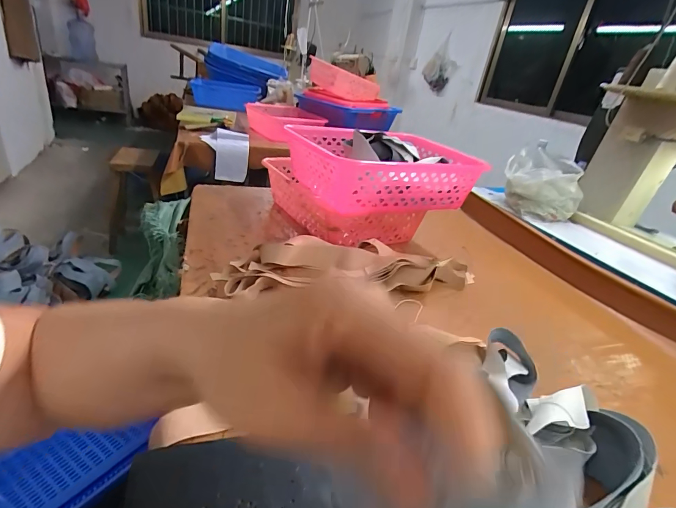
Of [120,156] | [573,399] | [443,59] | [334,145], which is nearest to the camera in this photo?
[573,399]

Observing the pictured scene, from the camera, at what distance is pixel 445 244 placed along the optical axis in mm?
1074

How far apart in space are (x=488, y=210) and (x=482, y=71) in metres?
1.832

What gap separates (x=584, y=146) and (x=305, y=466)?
1.182 meters

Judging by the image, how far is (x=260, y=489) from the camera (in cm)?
35.4

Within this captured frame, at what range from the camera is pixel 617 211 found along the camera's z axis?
1048mm

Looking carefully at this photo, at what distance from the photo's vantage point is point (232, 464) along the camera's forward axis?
0.373 metres

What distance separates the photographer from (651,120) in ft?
2.996

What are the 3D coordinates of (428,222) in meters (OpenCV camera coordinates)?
(0.282, -0.098, 1.155)

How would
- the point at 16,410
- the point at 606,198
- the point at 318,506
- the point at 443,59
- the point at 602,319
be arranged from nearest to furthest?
1. the point at 16,410
2. the point at 318,506
3. the point at 602,319
4. the point at 606,198
5. the point at 443,59

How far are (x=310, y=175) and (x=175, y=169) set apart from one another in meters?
0.889

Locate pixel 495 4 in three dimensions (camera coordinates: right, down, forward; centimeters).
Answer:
(88.7, -140.3, 209.1)

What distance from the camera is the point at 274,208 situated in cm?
104.4

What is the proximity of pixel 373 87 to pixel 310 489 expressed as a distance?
1.767 meters

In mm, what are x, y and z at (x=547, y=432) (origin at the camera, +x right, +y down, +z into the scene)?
(241, 205, 427)

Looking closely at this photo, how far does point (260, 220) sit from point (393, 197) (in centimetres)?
36.8

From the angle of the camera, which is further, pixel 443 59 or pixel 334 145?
pixel 443 59

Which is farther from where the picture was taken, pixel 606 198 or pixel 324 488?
pixel 606 198

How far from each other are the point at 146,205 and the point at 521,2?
2.473 metres

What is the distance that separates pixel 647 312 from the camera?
0.780m

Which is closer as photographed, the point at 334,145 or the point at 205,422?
the point at 205,422

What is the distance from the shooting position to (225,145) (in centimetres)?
154.4

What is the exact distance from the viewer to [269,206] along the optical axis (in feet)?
3.424
